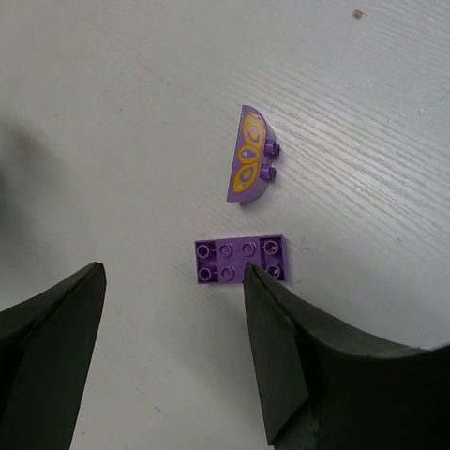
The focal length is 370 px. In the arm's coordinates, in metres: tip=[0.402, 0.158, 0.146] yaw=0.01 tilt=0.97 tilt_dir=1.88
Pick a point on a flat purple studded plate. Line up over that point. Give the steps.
Flat purple studded plate: at (237, 260)
Spot straight below the gripper: (244, 258)
Gap right in the image ≈ -0.005 m
Gap up in the image ≈ -0.001 m
Image right, in the arm's axes = (cos(yaw), sin(yaw)) = (cos(0.01), sin(0.01)) = (1.000, 0.010)
Image up, in the arm's axes = (-sin(yaw), cos(yaw)) = (-0.010, 1.000)
Move = gap right × image right + gap up × image up = -0.005 × (1.000, 0.010) + (-0.001) × (-0.010, 1.000) = (-0.005, -0.001) m
Goal = tip + move = (0.402, 0.158) + (-0.005, -0.001) = (0.397, 0.157) m
Distance to move = √((-0.005)² + (-0.001)²) = 0.005 m
Lined up to begin with (within 0.02 m)? 0.005 < 0.02, so yes
